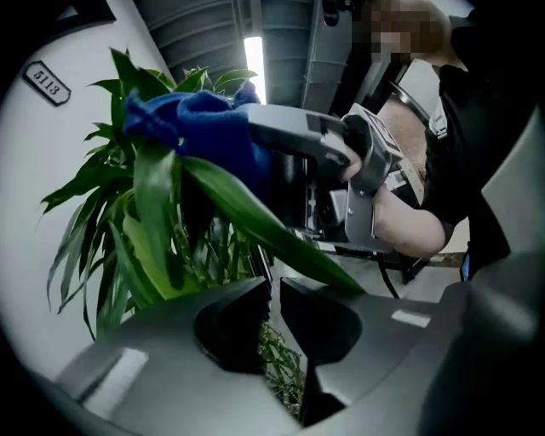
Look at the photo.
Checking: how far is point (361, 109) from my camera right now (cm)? 11 centimeters
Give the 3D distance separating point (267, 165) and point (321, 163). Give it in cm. 5 centimeters
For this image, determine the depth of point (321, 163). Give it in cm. 12 centimeters
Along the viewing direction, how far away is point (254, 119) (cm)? 10 centimeters
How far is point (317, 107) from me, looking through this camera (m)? 1.75 meters
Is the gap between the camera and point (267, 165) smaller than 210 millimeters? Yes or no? yes
